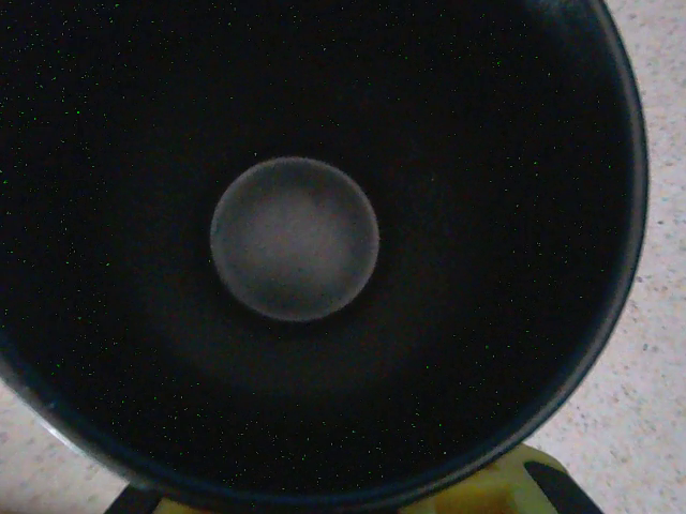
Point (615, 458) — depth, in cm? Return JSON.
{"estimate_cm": 22.8}

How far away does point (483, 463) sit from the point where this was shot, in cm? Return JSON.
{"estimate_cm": 5.5}

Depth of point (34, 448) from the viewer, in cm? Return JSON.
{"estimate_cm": 17.9}

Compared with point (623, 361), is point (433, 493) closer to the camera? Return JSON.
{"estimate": true}

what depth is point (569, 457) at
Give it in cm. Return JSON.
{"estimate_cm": 22.4}

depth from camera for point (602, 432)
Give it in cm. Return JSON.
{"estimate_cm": 22.9}

